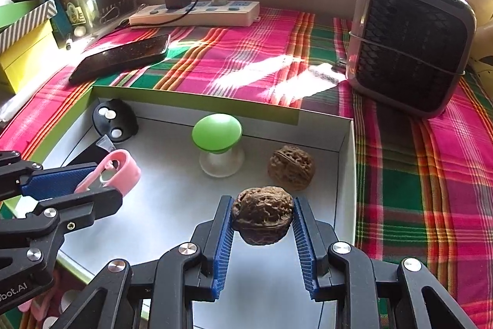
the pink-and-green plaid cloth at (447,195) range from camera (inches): 6
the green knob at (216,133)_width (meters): 0.03
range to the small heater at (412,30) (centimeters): 16
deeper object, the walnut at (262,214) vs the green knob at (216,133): green knob
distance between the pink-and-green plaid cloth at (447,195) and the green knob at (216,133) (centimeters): 19
